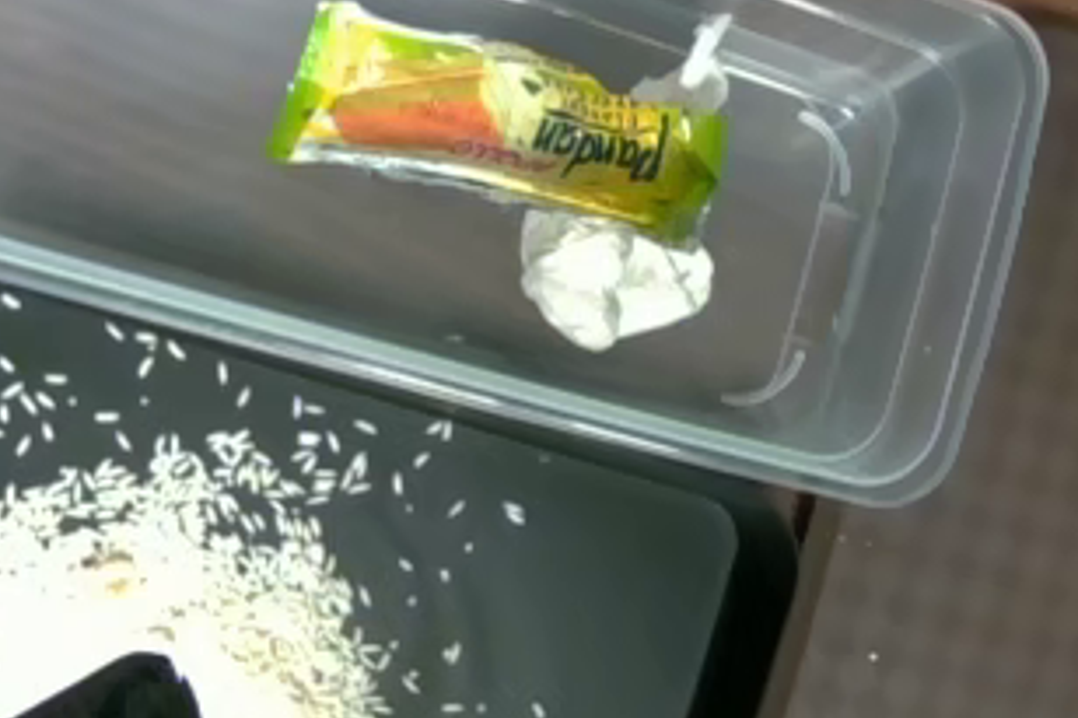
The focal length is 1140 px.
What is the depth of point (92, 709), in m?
0.081
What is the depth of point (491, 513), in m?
0.366
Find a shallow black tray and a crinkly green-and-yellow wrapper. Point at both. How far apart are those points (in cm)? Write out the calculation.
Shallow black tray: pixel (614, 607), depth: about 37.2 cm
Crinkly green-and-yellow wrapper: pixel (425, 106), depth: about 33.7 cm
Gap in the image plane: about 16.6 cm
Depth gap = 37.2 - 33.7 = 3.5 cm
Straight-line distance = sqrt(gap in the image plane^2 + depth gap^2) = sqrt(16.6^2 + 3.5^2) = 17.0 cm
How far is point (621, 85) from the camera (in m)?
0.375
